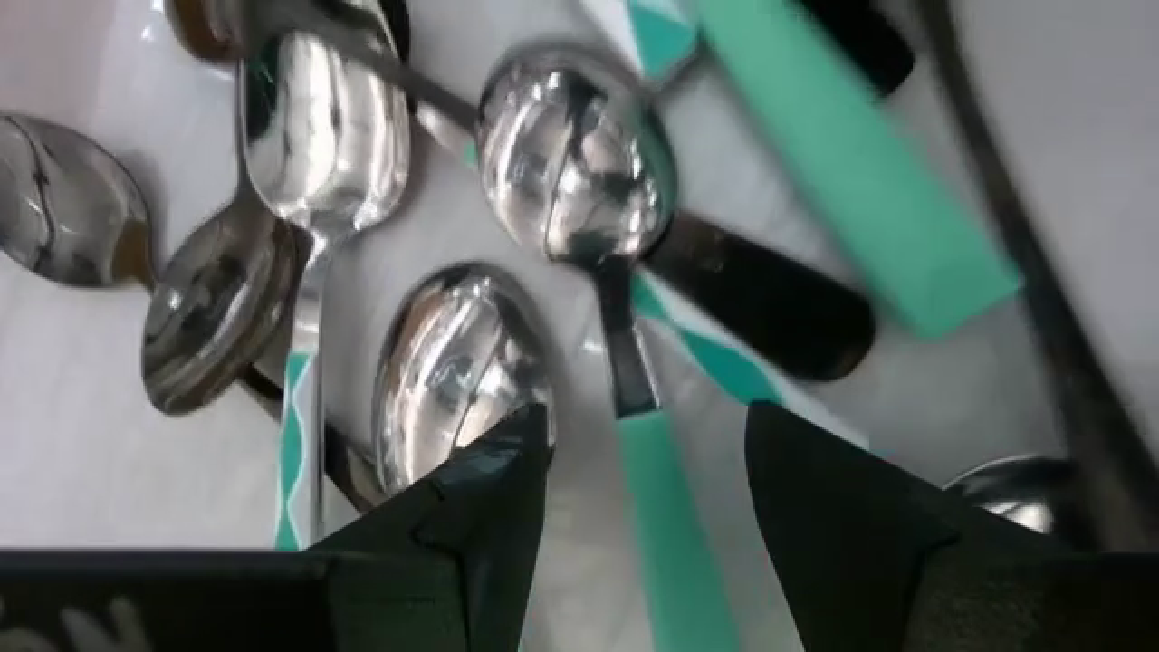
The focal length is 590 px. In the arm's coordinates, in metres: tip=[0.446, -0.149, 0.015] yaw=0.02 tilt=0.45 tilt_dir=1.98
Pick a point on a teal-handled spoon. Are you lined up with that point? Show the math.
Teal-handled spoon: pixel (661, 498)
Where the gripper would land: (639, 432)
Error right in the image ≈ 0.004 m
Error up in the image ≈ -0.012 m
Image right, in the arm's axes = (cos(yaw), sin(yaw)) = (cos(0.02), sin(0.02)) = (1.000, 0.020)
Image up, in the arm's axes = (-sin(yaw), cos(yaw)) = (-0.020, 1.000)
Move = error right * image right + error up * image up = 0.004 * (1.000, 0.020) + (-0.012) * (-0.020, 1.000) = (0.004, -0.012) m
Target = tip + move = (0.446, -0.149) + (0.004, -0.012) = (0.450, -0.161) m
Length of the move = sqrt(0.004^2 + (-0.012)^2) = 0.013 m
Lined up (within 0.02 m)? 0.013 < 0.02, so yes
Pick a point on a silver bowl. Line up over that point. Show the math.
Silver bowl: pixel (462, 370)
Where the gripper would land: (639, 432)
Error right in the image ≈ -0.036 m
Error up in the image ≈ 0.012 m
Image right, in the arm's axes = (cos(yaw), sin(yaw)) = (cos(0.02), sin(0.02)) = (1.000, 0.020)
Image up, in the arm's axes = (-sin(yaw), cos(yaw)) = (-0.020, 1.000)
Move = error right * image right + error up * image up = -0.036 * (1.000, 0.020) + 0.012 * (-0.020, 1.000) = (-0.036, 0.011) m
Target = tip + move = (0.446, -0.149) + (-0.036, 0.011) = (0.410, -0.138) m
Length of the move = sqrt((-0.036)^2 + 0.011^2) = 0.038 m
Already lined up (within 0.02 m)? 0.038 >= 0.02, so no
